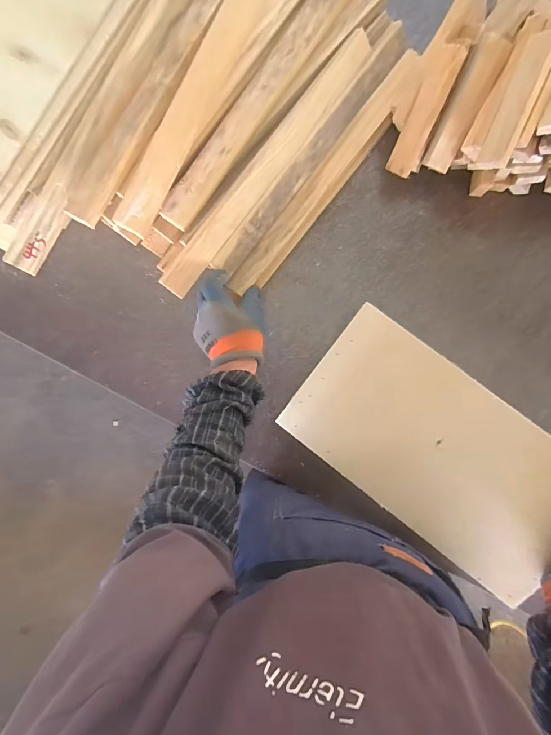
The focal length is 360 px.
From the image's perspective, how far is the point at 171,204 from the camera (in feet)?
1.605

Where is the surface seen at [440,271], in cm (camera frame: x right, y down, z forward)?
(26.0, -15.0, 56.9)

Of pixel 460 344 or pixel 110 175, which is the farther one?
pixel 460 344

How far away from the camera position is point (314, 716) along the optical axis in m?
0.205

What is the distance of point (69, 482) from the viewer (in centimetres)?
146.1

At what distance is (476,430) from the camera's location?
1.656 ft

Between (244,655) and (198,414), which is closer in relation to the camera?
(244,655)

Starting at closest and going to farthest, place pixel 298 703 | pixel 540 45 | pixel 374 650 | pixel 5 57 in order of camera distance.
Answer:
pixel 298 703 → pixel 374 650 → pixel 540 45 → pixel 5 57

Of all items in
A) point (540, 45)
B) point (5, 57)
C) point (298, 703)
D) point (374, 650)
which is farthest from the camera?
point (5, 57)

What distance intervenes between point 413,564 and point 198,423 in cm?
29.7

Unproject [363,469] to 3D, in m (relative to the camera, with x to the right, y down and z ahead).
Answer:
(0.134, 0.155, 0.547)

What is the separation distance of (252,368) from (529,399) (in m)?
0.454

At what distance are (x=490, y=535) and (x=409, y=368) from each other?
0.274m

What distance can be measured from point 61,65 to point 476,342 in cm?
71.0

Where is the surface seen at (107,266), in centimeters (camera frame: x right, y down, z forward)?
(-27.1, -16.3, 58.2)

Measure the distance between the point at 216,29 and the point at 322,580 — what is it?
0.639 m

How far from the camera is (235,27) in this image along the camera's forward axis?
1.509 feet

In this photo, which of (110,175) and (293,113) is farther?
(293,113)

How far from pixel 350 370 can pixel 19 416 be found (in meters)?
1.441

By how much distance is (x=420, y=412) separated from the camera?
51.8 cm

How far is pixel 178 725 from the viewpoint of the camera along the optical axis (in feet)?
0.599

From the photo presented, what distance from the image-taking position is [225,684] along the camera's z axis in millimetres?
208

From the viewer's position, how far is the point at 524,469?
50.5 cm
